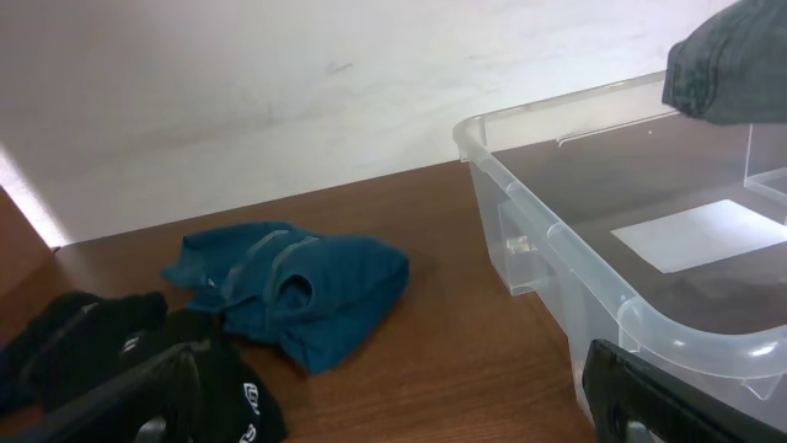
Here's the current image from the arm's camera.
Direction in the image for moving the black garment @ [53, 361] to the container @ [594, 164]? Answer up or down.
up

Judging by the photo, are the gripper fingertips left of the black garment @ [53, 361] or right of it?
right

Which side of the image would the container @ [594, 164] move toward on its way to the black garment @ [53, 361], the left or the right?
left

